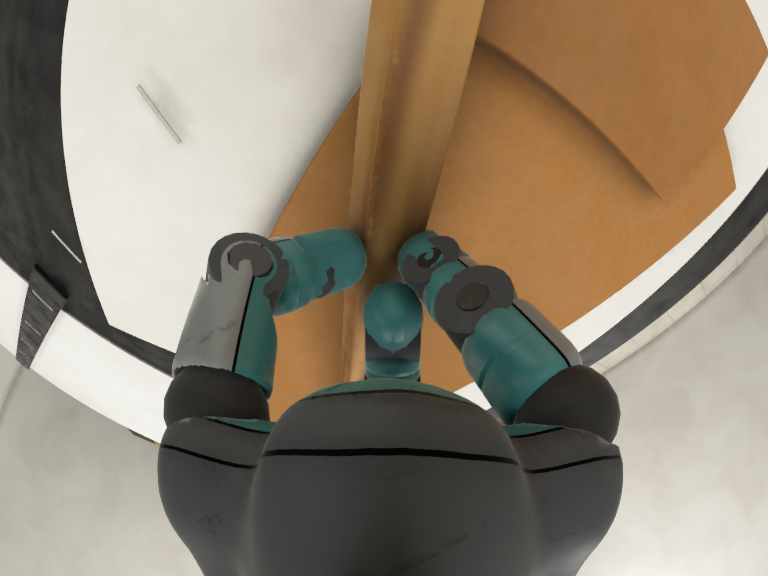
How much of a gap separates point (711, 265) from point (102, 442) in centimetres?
211.1

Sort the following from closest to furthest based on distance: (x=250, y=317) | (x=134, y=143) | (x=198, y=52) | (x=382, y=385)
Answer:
1. (x=382, y=385)
2. (x=250, y=317)
3. (x=198, y=52)
4. (x=134, y=143)

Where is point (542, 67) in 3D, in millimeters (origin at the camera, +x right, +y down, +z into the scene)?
(58, -81, 86)

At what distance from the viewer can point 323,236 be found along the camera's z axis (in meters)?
0.101

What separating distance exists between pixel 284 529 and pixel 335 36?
15.5 cm

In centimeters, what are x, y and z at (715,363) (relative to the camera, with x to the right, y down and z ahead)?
(197.2, 44.9, 108.6)

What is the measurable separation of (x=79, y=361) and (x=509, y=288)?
26.15 inches

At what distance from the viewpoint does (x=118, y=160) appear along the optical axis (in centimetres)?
13.8

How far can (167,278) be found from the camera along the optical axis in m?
0.213

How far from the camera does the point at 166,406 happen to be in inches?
2.01

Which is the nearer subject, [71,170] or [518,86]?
[518,86]

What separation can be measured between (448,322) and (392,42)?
2.84 inches

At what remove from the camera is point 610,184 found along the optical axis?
13.3 cm

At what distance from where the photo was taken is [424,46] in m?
0.062

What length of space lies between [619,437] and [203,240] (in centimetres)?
240.1

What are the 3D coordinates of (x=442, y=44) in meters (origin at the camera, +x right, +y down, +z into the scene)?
(0.015, -0.062, 0.063)

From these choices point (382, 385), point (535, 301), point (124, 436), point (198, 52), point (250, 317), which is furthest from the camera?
point (124, 436)

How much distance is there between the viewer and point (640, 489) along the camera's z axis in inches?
47.61

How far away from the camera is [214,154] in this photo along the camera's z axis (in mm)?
143

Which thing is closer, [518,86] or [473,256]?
[518,86]

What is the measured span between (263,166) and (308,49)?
2.60 inches

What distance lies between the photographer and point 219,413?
5.2cm
